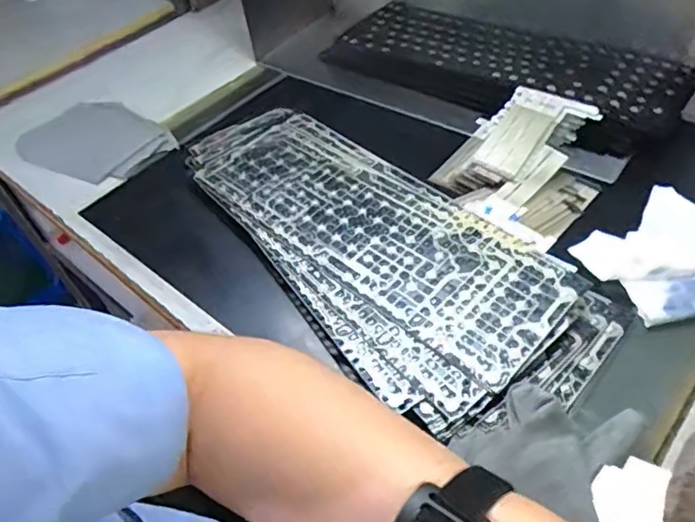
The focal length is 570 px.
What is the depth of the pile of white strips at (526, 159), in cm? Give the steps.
Opposite edges: (593, 105), (493, 223)
Actual size ≈ 14.6 cm
Apparent size = √((593 - 493)² + (223 - 105)²) = 155 px
Depth = focal length × actual size / apparent size = 570 × 14.6 / 155 = 53.7 cm
